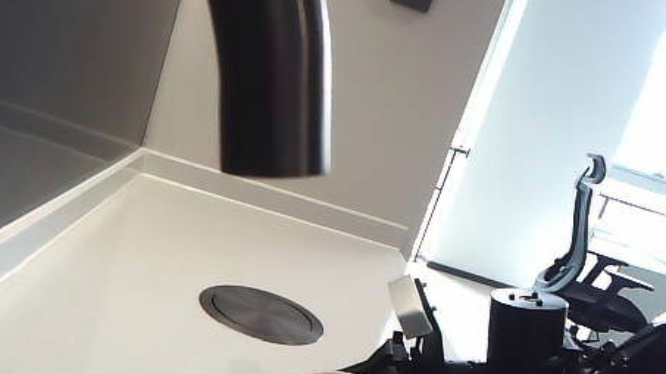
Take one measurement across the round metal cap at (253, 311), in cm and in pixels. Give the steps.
Actual size ≈ 16.6 cm
Opposite edges: (200, 294), (321, 334)
Size in pixels = √((321 − 200)² + (334 − 294)²) = 127 px
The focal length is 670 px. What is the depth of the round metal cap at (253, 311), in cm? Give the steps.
Distance = focal length × actual size ÷ size in pixels = 670 × 16.6 ÷ 127 = 87.6 cm
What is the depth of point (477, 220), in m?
4.48
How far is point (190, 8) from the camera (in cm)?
130.0
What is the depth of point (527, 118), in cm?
432.5
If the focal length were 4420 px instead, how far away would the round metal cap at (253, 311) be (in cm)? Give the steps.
Distance = focal length × actual size ÷ size in pixels = 4420 × 16.6 ÷ 127 = 577.7 cm
